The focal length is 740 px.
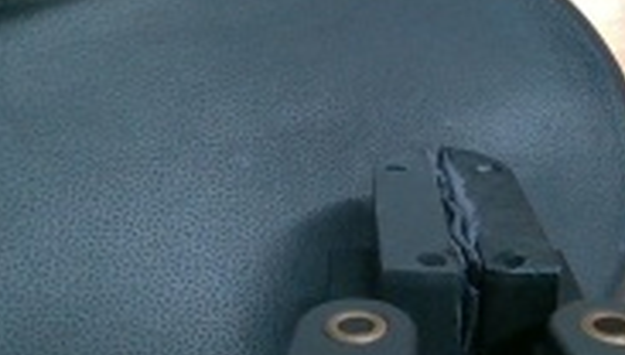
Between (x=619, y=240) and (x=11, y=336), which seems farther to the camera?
(x=619, y=240)

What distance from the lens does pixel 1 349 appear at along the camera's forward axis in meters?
0.093

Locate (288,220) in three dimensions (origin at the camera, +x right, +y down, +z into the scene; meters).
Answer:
(-0.003, 0.006, 0.108)

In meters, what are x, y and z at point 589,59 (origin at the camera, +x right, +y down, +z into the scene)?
(0.055, -0.023, 0.145)

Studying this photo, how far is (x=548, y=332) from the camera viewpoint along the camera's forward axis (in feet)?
0.230

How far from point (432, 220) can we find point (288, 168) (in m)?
0.030

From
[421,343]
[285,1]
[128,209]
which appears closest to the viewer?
[421,343]

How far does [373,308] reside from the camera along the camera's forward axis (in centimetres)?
7.4

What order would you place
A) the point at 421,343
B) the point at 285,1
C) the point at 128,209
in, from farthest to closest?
the point at 285,1 > the point at 128,209 > the point at 421,343

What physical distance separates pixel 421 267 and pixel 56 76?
0.193 feet

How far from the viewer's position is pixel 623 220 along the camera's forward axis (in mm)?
119

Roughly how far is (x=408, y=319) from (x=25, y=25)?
0.069 m

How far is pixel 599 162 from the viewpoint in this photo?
0.418 ft

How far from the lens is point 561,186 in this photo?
122mm

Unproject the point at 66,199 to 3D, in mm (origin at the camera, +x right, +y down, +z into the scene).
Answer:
(-32, 3, 101)

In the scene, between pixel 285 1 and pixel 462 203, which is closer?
pixel 462 203

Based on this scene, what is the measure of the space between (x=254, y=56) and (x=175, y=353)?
47 mm

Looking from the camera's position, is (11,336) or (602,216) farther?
(602,216)

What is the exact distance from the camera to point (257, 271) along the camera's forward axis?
0.104 metres

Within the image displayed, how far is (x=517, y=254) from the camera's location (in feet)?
0.262

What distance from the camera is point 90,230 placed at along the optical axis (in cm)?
10.0

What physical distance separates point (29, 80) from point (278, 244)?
0.133 ft
